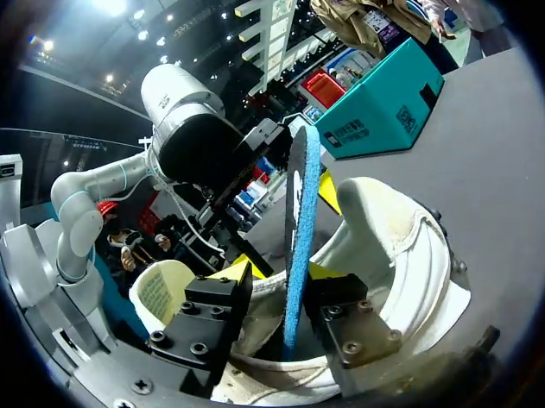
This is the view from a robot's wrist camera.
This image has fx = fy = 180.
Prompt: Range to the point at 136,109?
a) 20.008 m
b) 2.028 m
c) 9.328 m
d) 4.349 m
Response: d

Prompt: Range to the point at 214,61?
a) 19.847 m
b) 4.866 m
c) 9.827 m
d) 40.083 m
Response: b

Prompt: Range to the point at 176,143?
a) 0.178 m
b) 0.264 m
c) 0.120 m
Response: c

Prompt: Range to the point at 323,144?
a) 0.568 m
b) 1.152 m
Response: a

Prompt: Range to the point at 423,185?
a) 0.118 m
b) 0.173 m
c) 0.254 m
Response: b

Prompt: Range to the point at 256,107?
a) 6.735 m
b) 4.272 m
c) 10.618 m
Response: a

